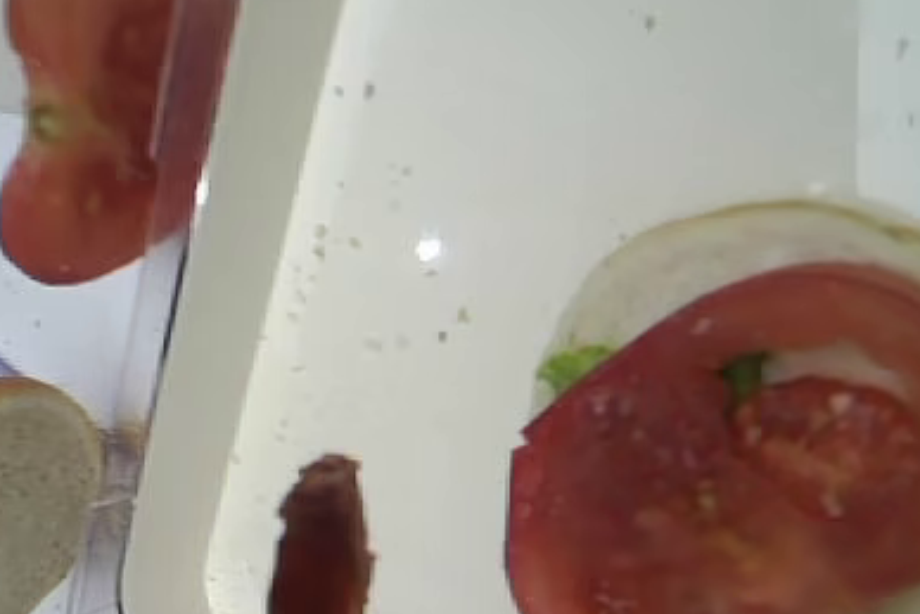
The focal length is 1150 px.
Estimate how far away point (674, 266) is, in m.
0.206
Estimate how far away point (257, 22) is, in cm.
25.4
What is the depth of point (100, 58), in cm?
26.5
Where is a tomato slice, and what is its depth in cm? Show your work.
Pixel: (710, 541)
Opposite edges: (636, 341), (869, 613)
Span in the image = √((869 − 636)² + (613 − 341)²) = 358 px
Physical span ≈ 5.7 cm
Distance from the camera = focal length × physical span / span in the image = 1150 × 5.7 / 358 = 18.3 cm
